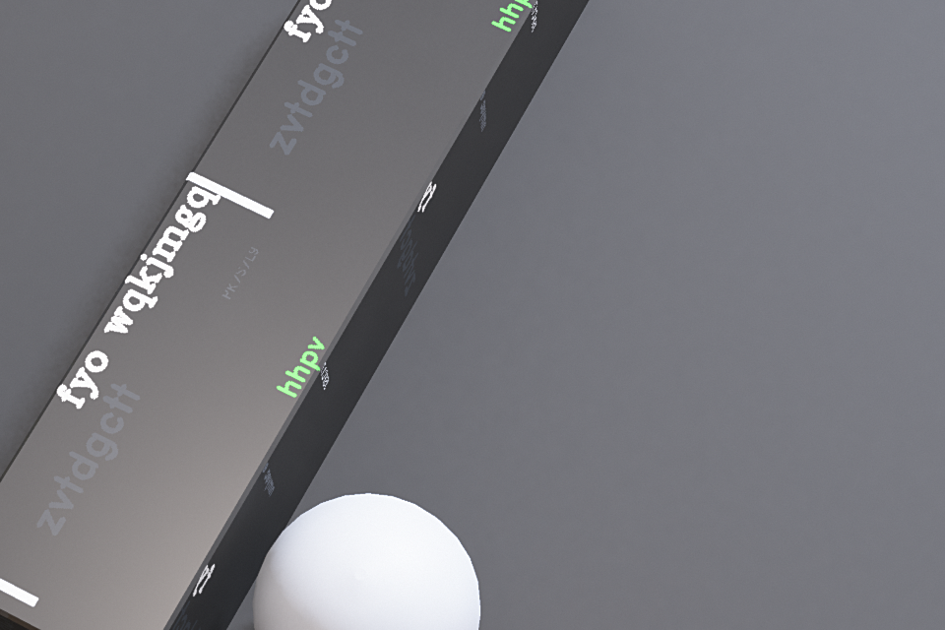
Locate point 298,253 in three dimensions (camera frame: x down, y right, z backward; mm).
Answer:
(-12, -33, -505)

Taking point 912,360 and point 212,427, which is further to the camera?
point 912,360

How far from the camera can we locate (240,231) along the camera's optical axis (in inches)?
19.96

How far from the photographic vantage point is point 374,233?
0.51 m

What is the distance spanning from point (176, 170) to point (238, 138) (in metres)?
0.05

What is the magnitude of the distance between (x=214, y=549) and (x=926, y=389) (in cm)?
15.2

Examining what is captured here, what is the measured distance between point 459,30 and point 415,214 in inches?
1.55

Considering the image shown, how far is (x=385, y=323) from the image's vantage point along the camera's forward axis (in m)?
0.53

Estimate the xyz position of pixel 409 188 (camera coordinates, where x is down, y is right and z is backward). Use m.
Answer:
(-0.024, -0.012, -0.510)

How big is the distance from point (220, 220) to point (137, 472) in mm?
53

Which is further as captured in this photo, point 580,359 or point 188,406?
point 580,359

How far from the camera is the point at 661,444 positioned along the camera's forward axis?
1.749ft

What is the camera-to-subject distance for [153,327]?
0.50 m

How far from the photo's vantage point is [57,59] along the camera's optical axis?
569 mm

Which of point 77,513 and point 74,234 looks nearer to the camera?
point 77,513

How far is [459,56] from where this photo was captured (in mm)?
521

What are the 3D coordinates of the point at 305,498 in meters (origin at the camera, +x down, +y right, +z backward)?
(0.037, -0.033, -0.530)

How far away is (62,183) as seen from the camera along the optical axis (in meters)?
0.56

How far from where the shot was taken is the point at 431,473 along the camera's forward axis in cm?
53.1

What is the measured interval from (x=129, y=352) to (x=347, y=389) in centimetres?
4.8

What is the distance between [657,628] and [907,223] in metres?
0.10
